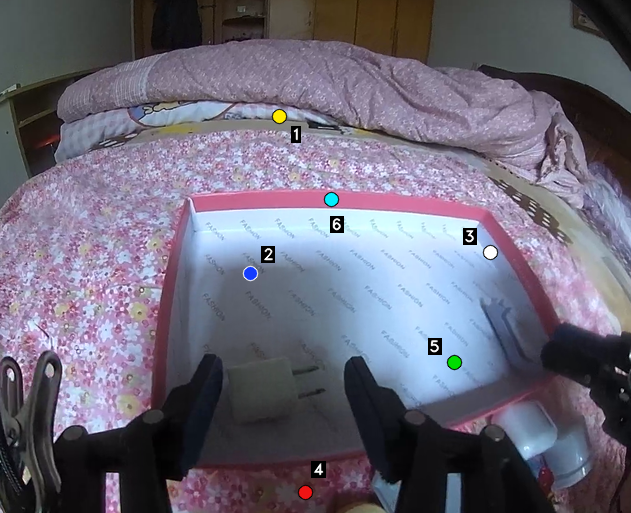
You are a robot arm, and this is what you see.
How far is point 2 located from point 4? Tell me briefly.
Somewhere around 139 mm.
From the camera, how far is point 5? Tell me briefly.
Looks like 165 mm.
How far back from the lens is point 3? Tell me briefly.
Estimated at 252 mm.
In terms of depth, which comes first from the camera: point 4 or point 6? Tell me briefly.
Should be point 4.
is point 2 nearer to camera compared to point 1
Yep.
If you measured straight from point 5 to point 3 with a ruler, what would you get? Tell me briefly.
I get 143 mm.
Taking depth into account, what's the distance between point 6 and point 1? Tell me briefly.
Somewhere around 504 mm.
